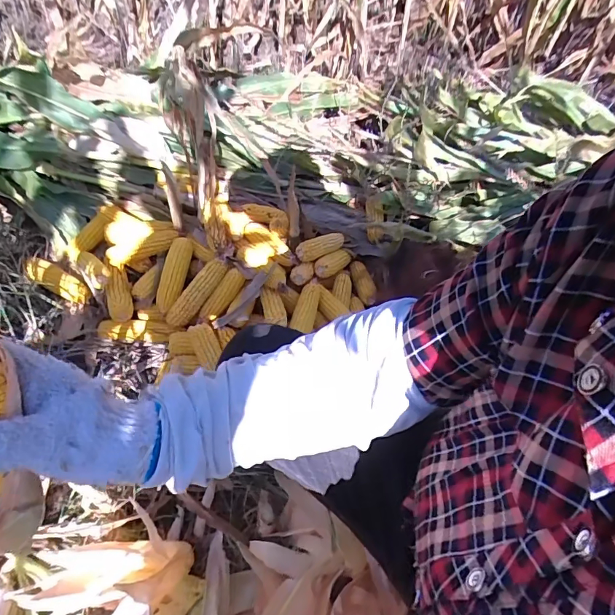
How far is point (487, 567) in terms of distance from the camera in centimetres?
25.2

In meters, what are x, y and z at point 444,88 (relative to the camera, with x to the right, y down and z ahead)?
(0.456, -0.730, 1.413)

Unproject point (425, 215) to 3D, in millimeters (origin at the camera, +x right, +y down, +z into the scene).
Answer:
(347, -272, 1250)

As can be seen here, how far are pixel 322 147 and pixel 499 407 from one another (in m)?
1.134

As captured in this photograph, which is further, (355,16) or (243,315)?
(355,16)

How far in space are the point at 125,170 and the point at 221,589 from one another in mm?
1033

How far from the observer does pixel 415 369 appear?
345 mm

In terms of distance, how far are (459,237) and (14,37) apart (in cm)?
161.7

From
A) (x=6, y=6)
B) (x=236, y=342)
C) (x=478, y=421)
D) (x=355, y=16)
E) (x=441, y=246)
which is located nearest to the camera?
(x=478, y=421)

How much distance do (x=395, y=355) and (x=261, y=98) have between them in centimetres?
130.3

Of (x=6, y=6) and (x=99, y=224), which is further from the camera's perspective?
(x=6, y=6)

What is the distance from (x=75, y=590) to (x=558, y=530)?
650mm

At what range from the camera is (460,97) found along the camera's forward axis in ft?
4.653

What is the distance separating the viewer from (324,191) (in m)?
1.308

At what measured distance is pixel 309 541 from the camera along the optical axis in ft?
1.942

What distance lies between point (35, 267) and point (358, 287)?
774 millimetres

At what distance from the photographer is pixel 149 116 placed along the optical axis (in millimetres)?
1190

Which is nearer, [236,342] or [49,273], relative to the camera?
[236,342]

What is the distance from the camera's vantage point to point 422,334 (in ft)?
1.103

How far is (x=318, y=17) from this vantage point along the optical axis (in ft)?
6.395

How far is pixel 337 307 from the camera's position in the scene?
1.007 meters

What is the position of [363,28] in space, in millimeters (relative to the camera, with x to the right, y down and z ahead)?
(228, -1127, 1713)

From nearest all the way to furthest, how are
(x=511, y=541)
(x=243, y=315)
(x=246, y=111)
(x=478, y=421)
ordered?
1. (x=511, y=541)
2. (x=478, y=421)
3. (x=243, y=315)
4. (x=246, y=111)
